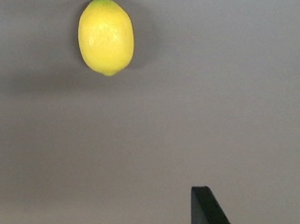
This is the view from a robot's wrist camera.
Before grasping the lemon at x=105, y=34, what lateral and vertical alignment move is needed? 0.7 centimeters to the right and 6.5 centimeters up
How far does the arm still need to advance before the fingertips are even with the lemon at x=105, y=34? 22.7 centimeters
